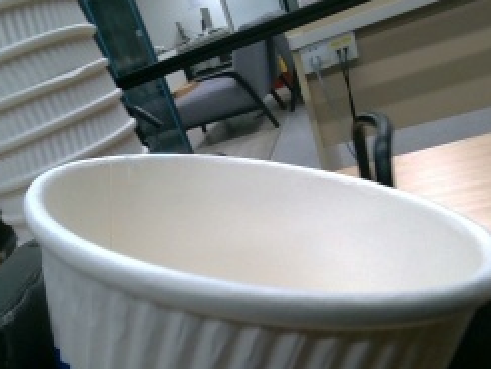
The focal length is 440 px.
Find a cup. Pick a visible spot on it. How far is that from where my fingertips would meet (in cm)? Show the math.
Where the fingertips would meet: pixel (235, 257), depth ≈ 11.2 cm
Cup: pixel (259, 323), depth ≈ 4.5 cm
Ahead = object depth − fingertip depth = 4.5 − 11.2 = -6.7 cm
Right of the fingertips ≈ -0.3 cm
Down from the fingertips ≈ 0.3 cm
Distance = √(ahead² + right² + down²) = √((-6.7)² + (-0.3)² + 0.3²) = 6.7 cm
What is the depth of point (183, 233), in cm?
9.8
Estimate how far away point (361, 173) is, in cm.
22.3
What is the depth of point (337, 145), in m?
1.53
